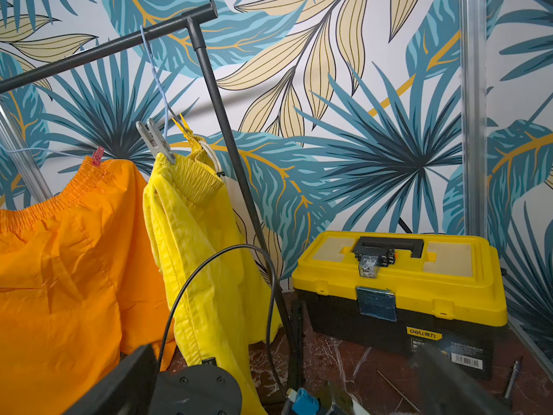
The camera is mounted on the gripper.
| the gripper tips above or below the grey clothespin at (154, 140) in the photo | below |
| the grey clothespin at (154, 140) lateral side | left |
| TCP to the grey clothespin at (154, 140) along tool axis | 24 cm |
